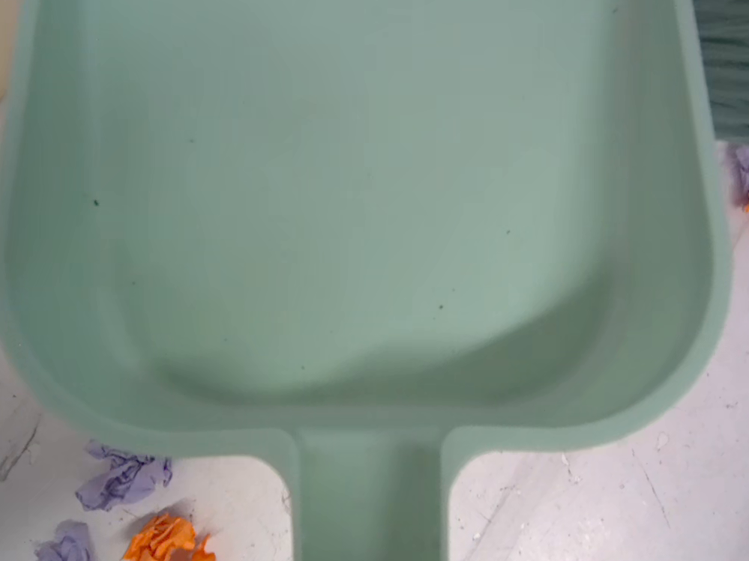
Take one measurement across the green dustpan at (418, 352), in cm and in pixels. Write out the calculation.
Real size ≈ 12.3 cm
Endpoints: (10, 352), (711, 352)
Apparent size = 711 - 10 = 701 px
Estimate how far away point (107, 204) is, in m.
0.123
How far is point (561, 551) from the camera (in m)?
0.276
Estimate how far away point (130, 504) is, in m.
0.266
